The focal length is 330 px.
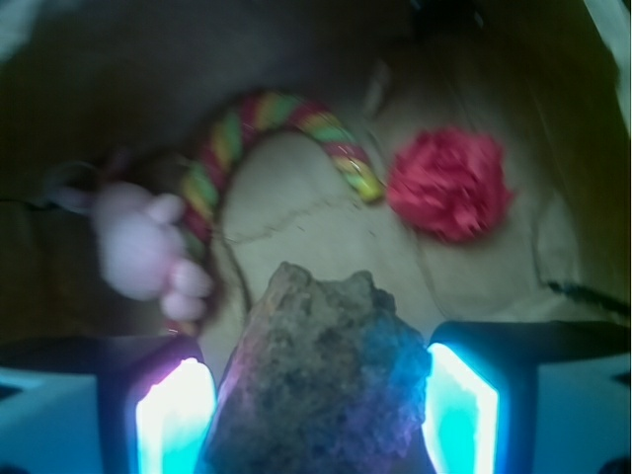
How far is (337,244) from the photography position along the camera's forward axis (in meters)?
0.193

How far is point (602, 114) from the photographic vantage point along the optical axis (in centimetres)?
11.5

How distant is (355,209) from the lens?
19.3cm

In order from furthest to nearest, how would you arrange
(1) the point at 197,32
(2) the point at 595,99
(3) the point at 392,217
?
1. (3) the point at 392,217
2. (1) the point at 197,32
3. (2) the point at 595,99

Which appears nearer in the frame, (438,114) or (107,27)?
(107,27)

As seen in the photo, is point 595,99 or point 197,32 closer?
point 595,99

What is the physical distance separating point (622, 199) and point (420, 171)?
0.273 ft

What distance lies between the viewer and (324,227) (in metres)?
0.195

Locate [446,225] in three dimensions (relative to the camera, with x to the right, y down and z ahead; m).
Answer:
(0.068, -0.007, 0.150)

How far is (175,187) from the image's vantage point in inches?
7.30

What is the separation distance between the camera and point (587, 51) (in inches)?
4.08

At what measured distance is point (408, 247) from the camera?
0.613 feet

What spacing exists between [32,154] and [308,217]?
150mm

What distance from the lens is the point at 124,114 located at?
0.172 m

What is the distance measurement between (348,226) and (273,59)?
0.341 feet

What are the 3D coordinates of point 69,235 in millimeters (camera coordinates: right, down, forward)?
(-144, -3, 196)

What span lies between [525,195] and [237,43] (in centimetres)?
17.4
